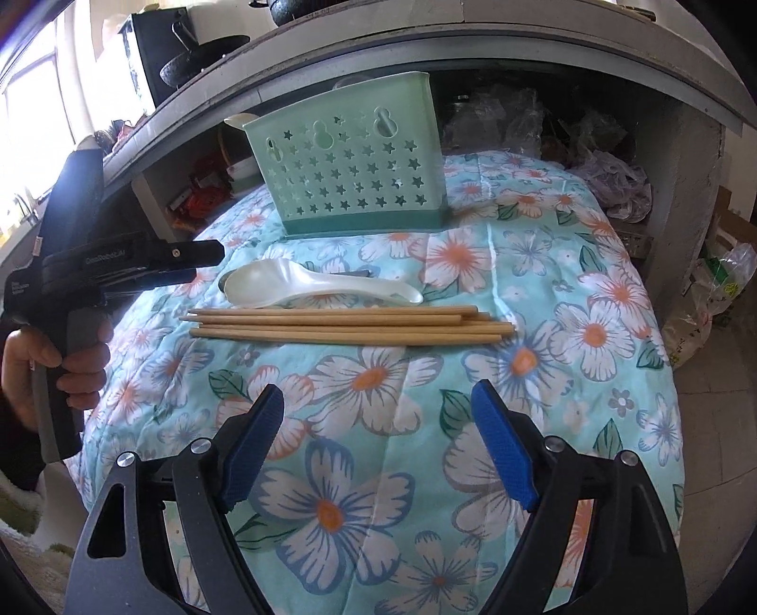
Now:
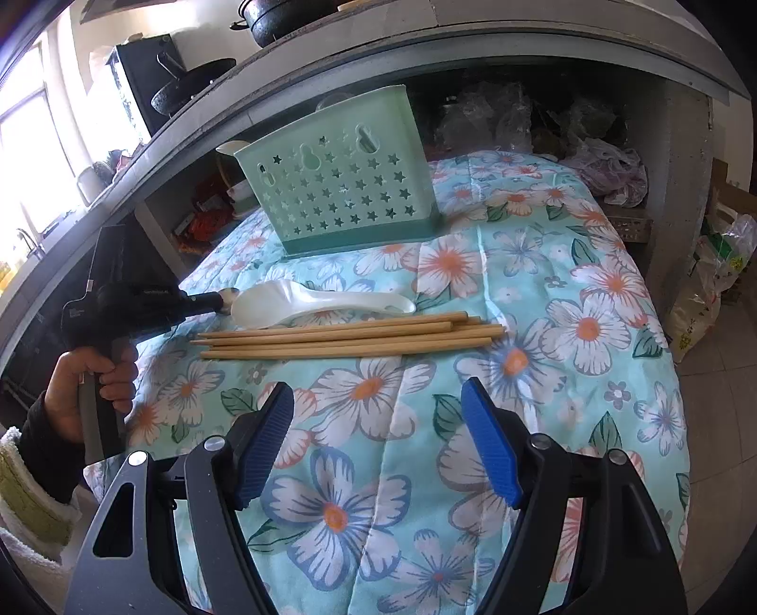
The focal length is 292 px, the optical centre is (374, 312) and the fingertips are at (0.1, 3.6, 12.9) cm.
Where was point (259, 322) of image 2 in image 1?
[254, 300]
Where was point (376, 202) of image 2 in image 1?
[387, 188]
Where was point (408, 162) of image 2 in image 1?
[424, 150]
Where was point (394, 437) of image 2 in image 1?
[397, 432]
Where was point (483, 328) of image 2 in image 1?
[493, 325]
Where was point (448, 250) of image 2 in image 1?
[457, 243]
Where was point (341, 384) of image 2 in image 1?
[341, 373]
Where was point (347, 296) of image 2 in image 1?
[350, 281]
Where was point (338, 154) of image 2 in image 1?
[353, 135]
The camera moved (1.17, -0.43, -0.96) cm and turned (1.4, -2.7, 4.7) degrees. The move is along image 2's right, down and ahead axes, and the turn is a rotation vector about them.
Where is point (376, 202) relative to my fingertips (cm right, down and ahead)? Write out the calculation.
Match in image 1: (387, 188)
Lens distortion: small
Corrected for the turn = (387, 188) rotated by (-1.4, 2.7, -4.7) degrees = (391, 195)
Disparity in x = 391 − 376 = 15 px
Pixels from centre = 391 − 374 = 17 px
Depth = (focal length × move right − pixels from centre × move ahead) / disparity = (292 × 1.17 − 17 × (-0.96)) / 15 = (341.64 − (-16.32)) / 15 = 357.96 / 15 = 23.9 cm
Right of the camera ≈ 0.2 cm
Down from the camera ≈ -9.5 cm
From the fingertips = (right, down, depth) − fingertips = (0.2, -9.5, 23.9) − (0.1, 3.6, 12.9) = (0.1, -13.1, 11.0) cm
Between the fingers? no
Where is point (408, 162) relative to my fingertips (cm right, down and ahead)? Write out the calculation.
Match in image 1: (424, 150)
Lens distortion: too large to triangulate
Depth ≈ 21.2 cm
Right of the camera ≈ 2.7 cm
Down from the camera ≈ -12.1 cm
From the fingertips = (right, down, depth) − fingertips = (2.7, -12.1, 21.2) − (0.1, 3.6, 12.9) = (2.6, -15.7, 8.3) cm
Between the fingers? no
